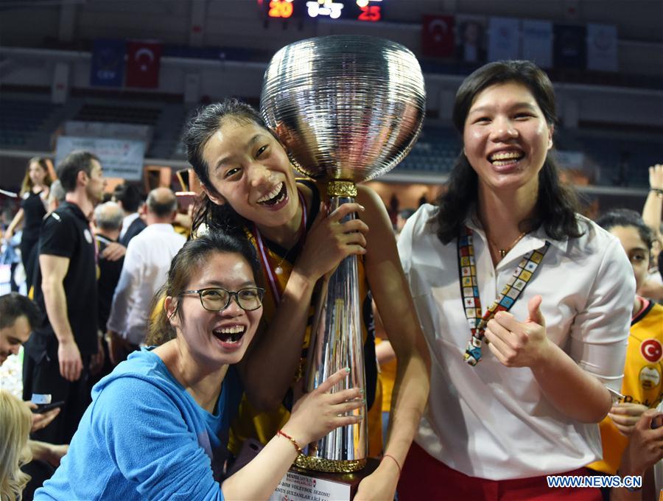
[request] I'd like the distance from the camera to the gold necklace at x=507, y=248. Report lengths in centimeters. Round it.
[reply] About 170 cm.
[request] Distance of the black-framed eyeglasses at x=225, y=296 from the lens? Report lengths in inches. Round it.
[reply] About 60 in.
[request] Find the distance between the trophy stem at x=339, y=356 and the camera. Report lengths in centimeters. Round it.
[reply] About 149 cm.
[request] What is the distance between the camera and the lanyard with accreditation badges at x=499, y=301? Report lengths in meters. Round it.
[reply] About 1.62 m.
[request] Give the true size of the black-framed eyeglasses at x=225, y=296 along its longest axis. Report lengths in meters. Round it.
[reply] About 0.13 m.
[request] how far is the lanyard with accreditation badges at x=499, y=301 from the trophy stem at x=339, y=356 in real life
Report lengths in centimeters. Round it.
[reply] About 31 cm.
